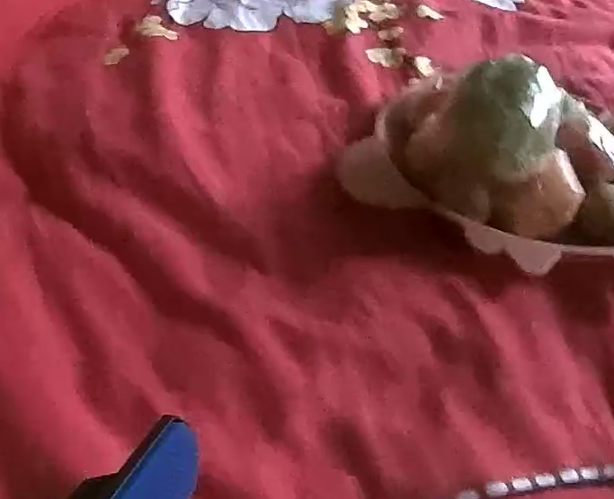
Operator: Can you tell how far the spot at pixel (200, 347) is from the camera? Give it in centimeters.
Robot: That's 17.9 cm.
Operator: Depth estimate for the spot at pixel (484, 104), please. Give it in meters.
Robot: Roughly 0.187 m.
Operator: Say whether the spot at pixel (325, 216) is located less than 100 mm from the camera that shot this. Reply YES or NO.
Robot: NO.
